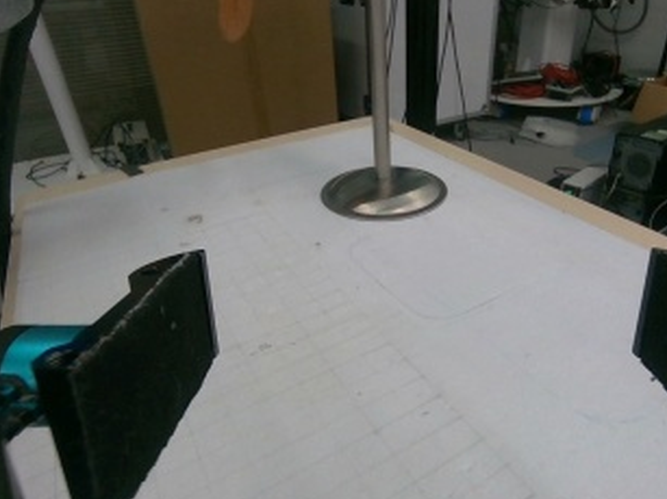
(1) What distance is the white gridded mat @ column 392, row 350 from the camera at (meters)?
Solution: 0.332m
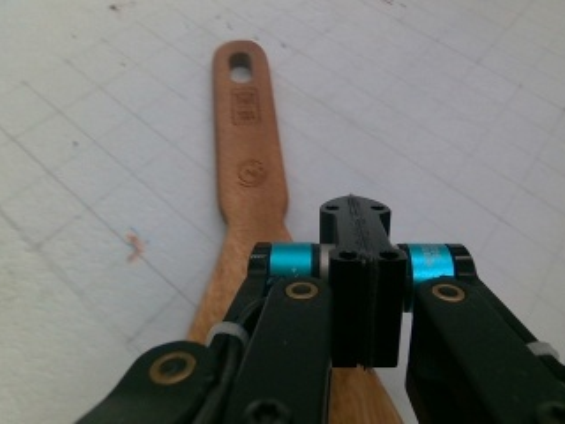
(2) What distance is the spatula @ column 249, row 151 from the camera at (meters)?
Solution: 0.147m
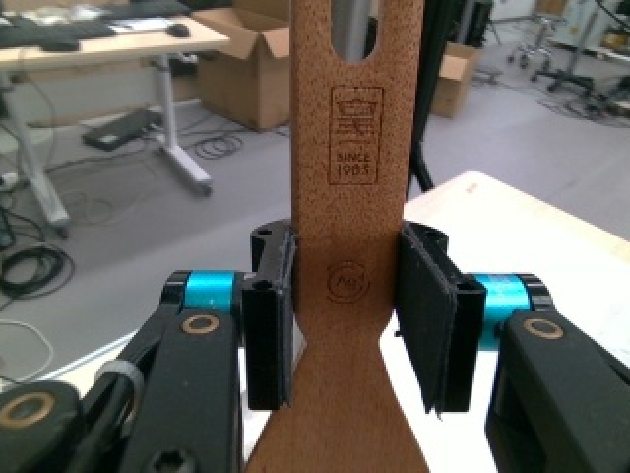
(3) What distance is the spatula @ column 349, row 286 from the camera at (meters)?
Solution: 0.092m
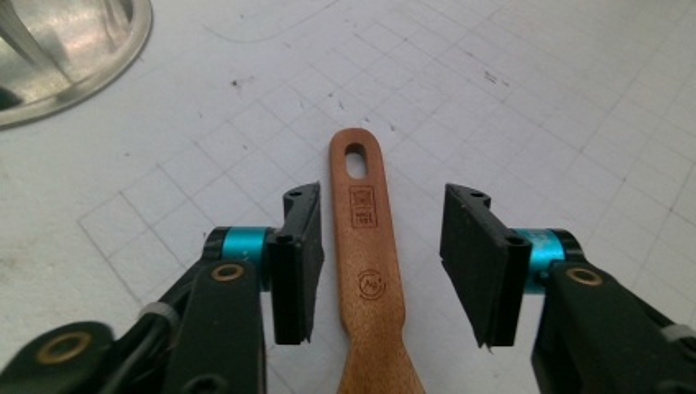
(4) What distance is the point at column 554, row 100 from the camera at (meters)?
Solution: 0.204m
